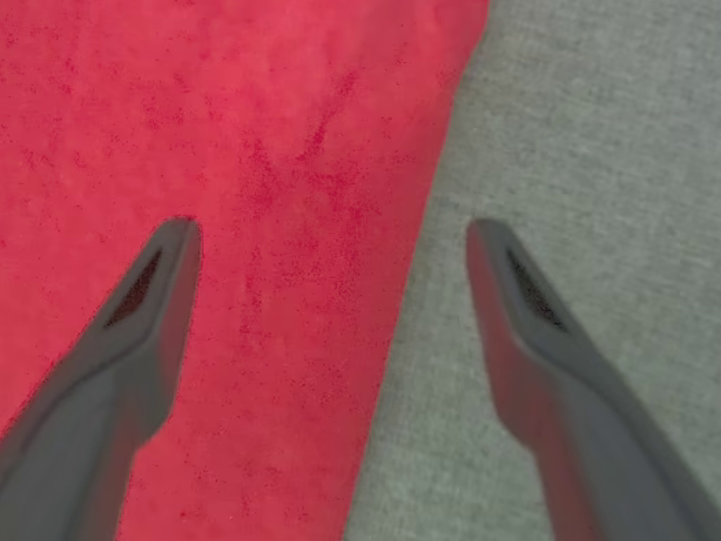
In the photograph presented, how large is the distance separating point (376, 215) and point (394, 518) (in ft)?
0.223

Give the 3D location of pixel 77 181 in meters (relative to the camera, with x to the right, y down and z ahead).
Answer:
(-0.067, -0.021, 0.155)

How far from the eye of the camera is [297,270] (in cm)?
15.5

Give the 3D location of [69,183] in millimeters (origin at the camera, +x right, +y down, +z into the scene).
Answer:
(-69, -21, 155)

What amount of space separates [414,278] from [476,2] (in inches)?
2.58

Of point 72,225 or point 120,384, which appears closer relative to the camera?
point 120,384

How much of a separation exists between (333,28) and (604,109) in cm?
6.4

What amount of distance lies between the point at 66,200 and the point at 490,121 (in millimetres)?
101

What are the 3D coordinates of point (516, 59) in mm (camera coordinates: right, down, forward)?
(36, -49, 154)

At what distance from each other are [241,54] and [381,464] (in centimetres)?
10.0

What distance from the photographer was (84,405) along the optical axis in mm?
77

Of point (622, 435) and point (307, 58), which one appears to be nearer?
point (622, 435)

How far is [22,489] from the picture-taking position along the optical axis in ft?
0.222

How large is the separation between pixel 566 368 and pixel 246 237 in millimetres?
90

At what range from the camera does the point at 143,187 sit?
0.510ft

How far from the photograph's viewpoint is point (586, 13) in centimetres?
15.3

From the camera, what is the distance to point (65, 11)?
0.154 m

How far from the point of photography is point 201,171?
15.5cm

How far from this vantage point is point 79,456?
72mm

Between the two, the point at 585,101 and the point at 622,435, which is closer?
the point at 622,435

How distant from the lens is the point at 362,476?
6.16 inches
